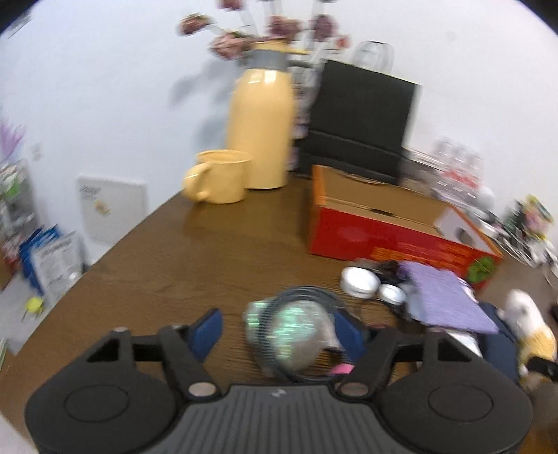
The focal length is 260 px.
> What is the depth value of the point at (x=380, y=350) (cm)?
8.0 cm.
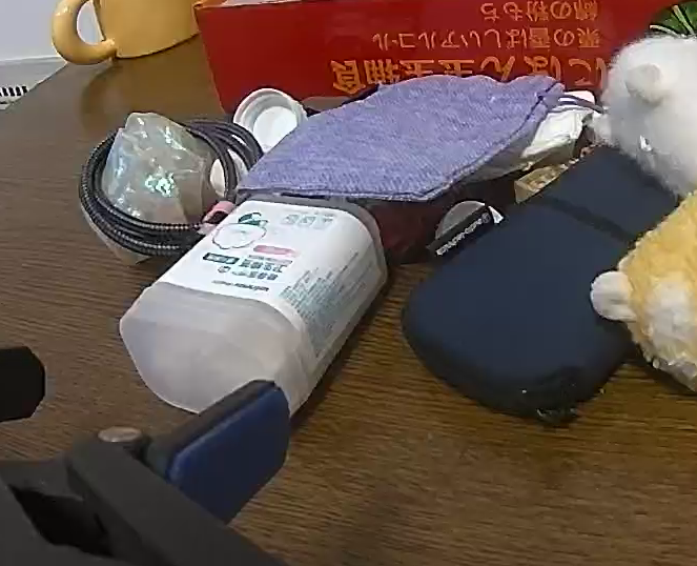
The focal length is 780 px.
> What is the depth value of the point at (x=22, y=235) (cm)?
42.6 cm.
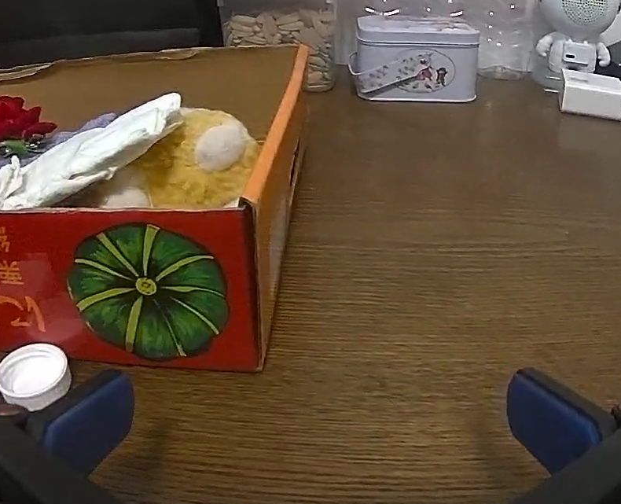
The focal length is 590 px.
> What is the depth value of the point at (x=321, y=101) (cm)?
49.1 cm.
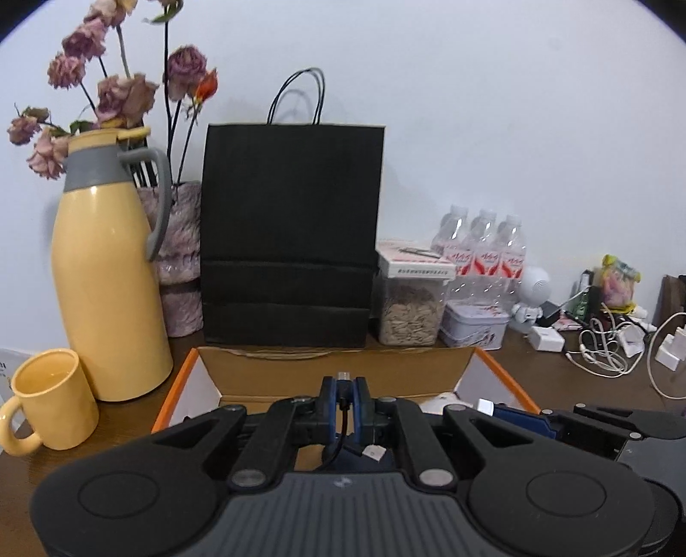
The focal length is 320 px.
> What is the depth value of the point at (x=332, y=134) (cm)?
38.1 cm.
